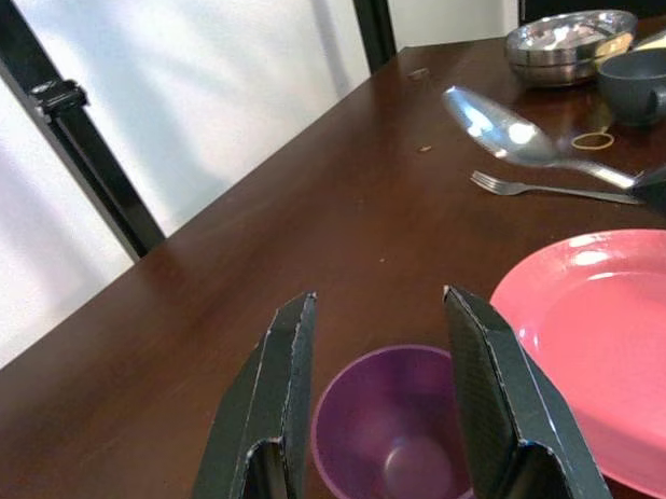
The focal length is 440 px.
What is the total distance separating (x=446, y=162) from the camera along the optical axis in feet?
1.769

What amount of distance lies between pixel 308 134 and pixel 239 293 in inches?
15.47

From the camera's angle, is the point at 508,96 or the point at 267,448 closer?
the point at 267,448

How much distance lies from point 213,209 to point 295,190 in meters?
0.128

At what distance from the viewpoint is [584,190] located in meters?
0.417

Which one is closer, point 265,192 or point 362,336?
point 362,336

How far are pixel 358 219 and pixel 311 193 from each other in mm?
112

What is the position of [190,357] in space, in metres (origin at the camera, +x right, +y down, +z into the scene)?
(-0.132, 0.100, 0.410)

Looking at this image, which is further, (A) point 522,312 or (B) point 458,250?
(B) point 458,250

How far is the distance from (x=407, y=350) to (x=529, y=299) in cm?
12.2

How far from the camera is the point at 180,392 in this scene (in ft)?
1.236

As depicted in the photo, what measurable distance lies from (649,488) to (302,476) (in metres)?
0.212

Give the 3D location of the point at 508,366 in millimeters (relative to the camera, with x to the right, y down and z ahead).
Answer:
(31, 21, 77)

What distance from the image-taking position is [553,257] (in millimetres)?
342

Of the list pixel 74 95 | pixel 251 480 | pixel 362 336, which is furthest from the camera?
pixel 74 95

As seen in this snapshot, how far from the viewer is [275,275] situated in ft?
1.545

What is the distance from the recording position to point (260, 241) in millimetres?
535

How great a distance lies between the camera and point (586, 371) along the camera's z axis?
0.272 metres

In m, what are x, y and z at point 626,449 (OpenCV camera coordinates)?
(0.154, 0.105, 0.227)

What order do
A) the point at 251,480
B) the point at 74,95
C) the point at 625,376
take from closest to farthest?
the point at 251,480 → the point at 625,376 → the point at 74,95

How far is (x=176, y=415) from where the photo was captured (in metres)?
0.358

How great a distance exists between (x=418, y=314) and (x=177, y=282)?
30.1 centimetres

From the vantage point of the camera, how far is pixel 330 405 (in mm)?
245
